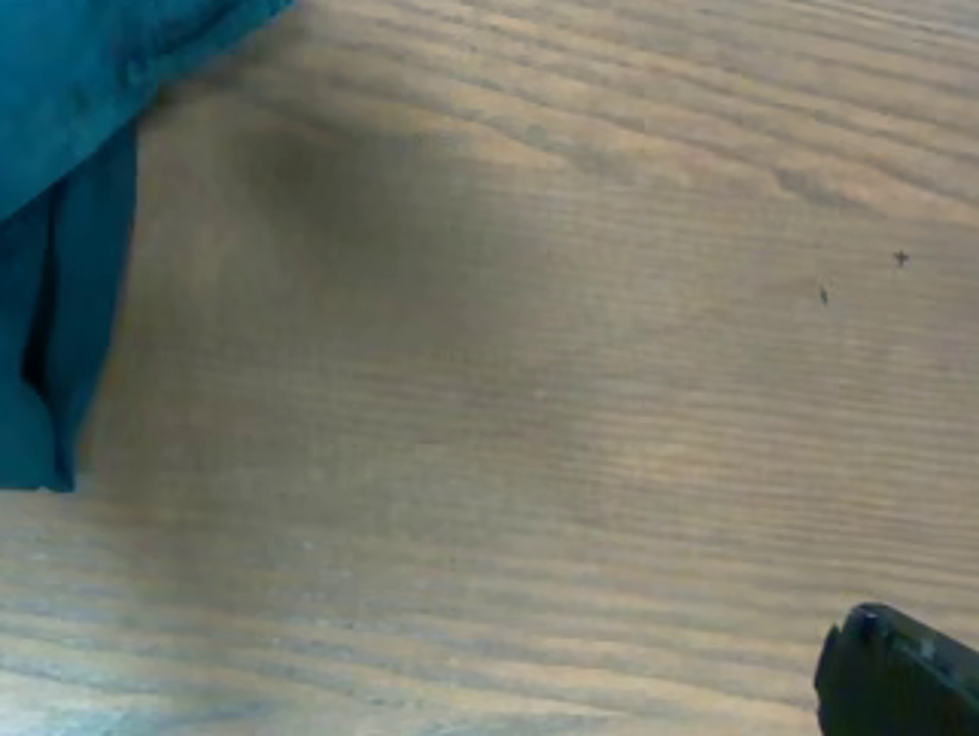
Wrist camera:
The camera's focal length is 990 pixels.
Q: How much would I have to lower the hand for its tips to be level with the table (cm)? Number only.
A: 20.5
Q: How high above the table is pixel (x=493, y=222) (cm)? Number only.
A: 0.0
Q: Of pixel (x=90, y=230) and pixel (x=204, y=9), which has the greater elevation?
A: pixel (x=204, y=9)
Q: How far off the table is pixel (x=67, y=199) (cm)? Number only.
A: 3.9
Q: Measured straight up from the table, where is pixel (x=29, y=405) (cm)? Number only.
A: 4.9
